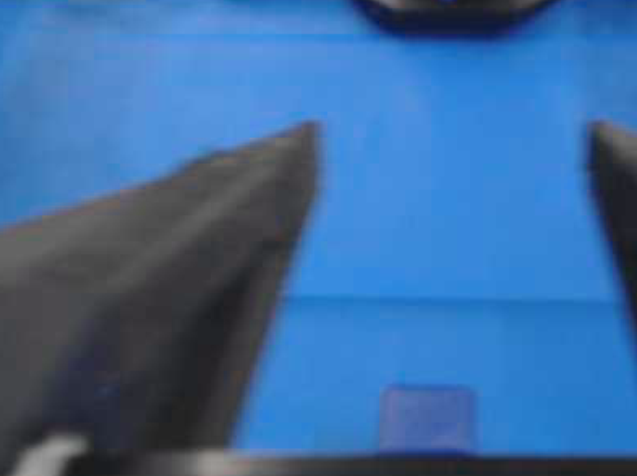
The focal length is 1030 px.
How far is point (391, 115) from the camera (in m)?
0.654
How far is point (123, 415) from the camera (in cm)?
9.5
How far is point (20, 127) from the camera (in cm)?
63.8
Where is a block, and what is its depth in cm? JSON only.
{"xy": [427, 418], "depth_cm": 40.4}
